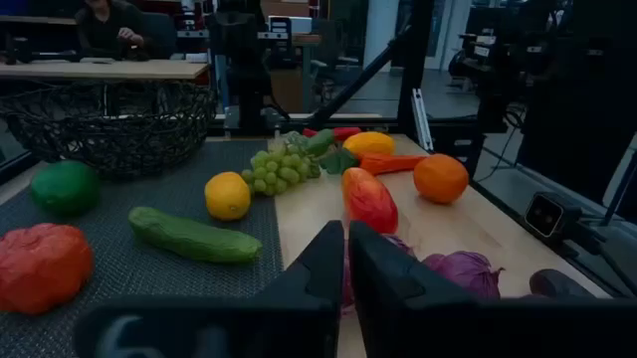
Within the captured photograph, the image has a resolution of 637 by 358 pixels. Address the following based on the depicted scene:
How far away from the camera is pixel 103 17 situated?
2.137 metres

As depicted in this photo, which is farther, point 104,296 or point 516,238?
point 516,238

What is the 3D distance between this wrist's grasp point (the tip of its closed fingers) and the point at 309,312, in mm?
76

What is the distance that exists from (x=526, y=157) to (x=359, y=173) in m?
2.906

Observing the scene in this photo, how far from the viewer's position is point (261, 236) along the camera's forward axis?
38.8cm

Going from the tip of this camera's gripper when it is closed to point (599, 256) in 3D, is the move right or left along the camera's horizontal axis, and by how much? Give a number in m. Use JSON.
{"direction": "right", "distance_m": 0.293}

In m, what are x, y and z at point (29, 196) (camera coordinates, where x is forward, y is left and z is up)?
(0.444, 0.406, -0.020)

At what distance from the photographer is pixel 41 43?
7.078ft

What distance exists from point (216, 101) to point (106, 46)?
86.69 inches

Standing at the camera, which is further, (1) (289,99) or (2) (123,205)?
(1) (289,99)

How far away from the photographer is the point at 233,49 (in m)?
0.500

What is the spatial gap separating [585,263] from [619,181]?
7.732ft

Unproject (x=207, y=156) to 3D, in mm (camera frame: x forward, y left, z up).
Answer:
(601, 211, 47)

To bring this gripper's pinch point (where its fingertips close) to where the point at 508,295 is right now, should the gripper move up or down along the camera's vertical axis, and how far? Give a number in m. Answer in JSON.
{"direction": "down", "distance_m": 0.094}

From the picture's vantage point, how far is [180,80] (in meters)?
1.918

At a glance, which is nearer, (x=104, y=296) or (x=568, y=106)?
(x=104, y=296)

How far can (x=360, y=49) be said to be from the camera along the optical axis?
5458 mm

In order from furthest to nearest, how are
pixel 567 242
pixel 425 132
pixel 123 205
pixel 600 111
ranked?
pixel 600 111, pixel 425 132, pixel 123 205, pixel 567 242

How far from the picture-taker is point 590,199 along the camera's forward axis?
2.234 metres

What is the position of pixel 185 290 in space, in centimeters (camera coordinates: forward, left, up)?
(30.5, 12.9, -10.4)

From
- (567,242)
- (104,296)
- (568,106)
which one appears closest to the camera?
(104,296)

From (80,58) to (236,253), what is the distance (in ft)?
8.476

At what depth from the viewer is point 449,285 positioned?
64 mm

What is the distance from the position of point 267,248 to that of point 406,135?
1.730 ft

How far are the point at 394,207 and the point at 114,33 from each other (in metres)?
2.546

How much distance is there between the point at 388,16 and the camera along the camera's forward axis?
5.447m

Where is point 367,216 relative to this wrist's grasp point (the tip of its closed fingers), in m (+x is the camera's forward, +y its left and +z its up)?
(0.263, -0.044, -0.020)
